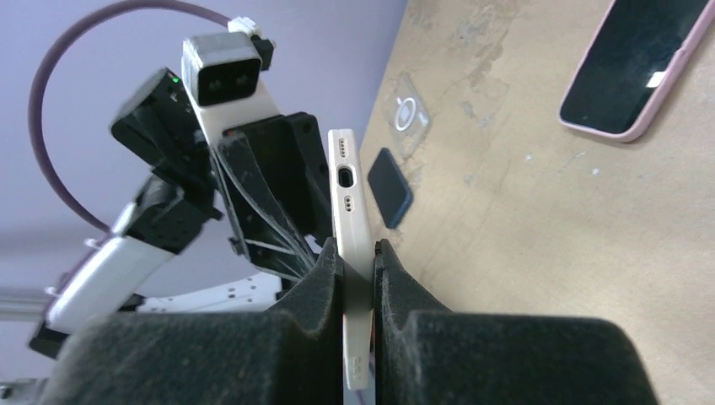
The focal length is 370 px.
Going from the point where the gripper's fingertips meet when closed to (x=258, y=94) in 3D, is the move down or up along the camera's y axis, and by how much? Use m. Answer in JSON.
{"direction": "up", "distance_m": 0.097}

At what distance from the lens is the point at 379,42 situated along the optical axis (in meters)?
0.705

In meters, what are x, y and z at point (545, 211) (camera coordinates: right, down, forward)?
(0.166, 0.002, 0.334)

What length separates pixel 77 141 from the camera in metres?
0.603

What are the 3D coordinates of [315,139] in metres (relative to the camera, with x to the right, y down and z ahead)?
(-0.036, -0.051, 0.271)

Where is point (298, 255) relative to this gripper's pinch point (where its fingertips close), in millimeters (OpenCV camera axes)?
(-42, 16, 94)

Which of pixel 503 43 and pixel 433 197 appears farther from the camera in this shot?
pixel 433 197

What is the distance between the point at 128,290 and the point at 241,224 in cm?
23.7

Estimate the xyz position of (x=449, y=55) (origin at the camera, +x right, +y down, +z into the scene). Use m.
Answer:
(0.120, -0.216, 0.513)

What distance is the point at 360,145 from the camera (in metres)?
0.751

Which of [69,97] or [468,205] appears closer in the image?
[468,205]

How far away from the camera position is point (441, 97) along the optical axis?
0.514 metres

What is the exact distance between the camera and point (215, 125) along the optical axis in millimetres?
251

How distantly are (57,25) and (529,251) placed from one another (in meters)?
0.705

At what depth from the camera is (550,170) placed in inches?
13.30

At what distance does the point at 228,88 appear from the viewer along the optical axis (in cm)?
24.0

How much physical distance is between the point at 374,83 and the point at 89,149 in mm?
522

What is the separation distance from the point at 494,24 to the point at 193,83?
1.212 feet

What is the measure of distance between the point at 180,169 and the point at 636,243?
14.52 inches

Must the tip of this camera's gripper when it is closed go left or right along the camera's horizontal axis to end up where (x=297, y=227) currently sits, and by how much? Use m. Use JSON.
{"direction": "left", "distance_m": 0.044}

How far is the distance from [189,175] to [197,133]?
50mm

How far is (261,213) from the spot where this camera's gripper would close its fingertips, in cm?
11.5

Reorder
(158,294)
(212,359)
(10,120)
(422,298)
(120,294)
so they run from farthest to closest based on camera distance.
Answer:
(158,294) > (10,120) > (120,294) > (422,298) > (212,359)

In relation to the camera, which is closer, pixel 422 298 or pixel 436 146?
pixel 422 298

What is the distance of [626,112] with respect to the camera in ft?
0.893

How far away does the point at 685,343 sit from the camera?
0.748 ft

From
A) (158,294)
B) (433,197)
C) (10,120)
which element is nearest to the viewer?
(433,197)
